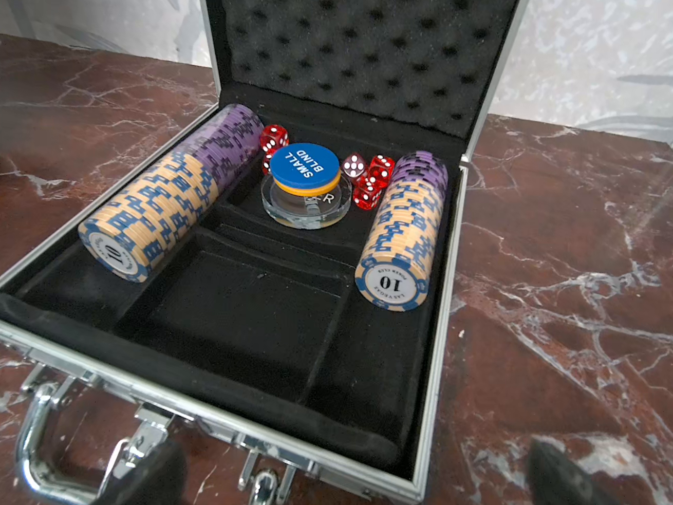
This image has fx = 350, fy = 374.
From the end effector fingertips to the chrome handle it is 12.6 cm.
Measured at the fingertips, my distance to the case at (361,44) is 23.7 cm.
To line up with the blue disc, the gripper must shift left.
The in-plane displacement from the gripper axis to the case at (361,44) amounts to 0.4 cm right and 10.5 cm up.
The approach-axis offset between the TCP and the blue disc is 18.5 cm.
